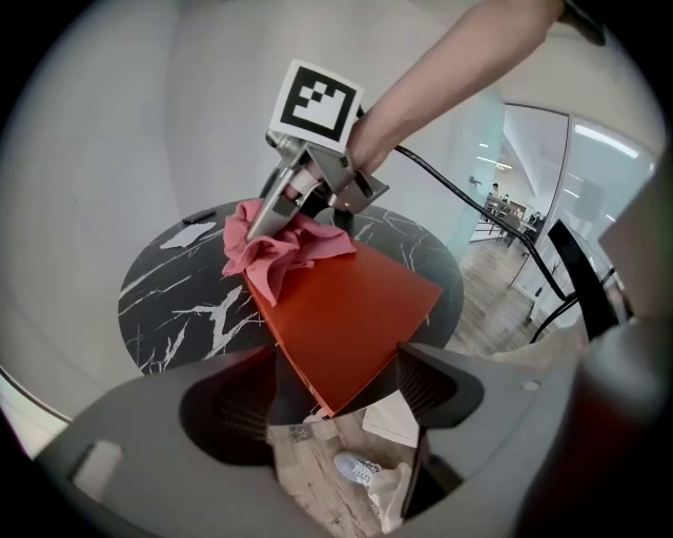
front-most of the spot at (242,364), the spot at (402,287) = The spot at (242,364)
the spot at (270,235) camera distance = 0.17m
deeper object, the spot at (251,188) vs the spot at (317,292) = The spot at (251,188)
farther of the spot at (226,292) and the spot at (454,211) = The spot at (454,211)
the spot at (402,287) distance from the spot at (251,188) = 0.93m
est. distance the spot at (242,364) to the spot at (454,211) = 1.88m
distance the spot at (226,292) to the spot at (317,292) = 0.12m
